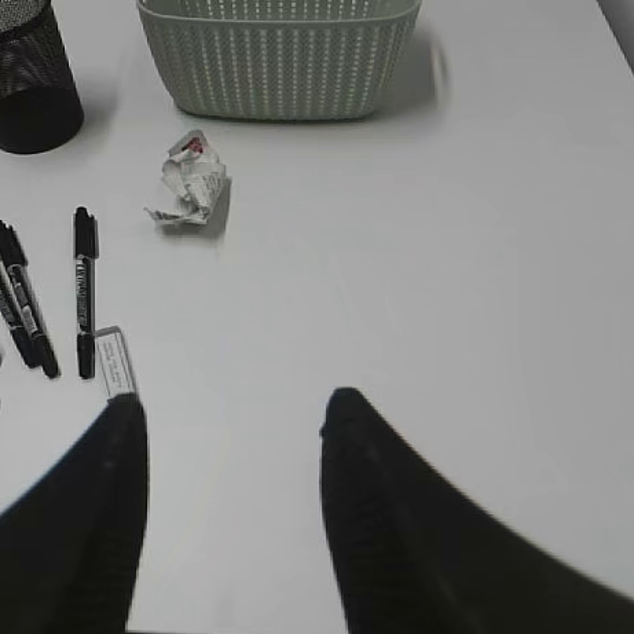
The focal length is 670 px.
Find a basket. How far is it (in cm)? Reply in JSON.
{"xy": [278, 61], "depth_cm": 47.3}
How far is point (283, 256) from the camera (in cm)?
43.5
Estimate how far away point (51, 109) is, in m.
0.499
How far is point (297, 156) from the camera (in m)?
0.496
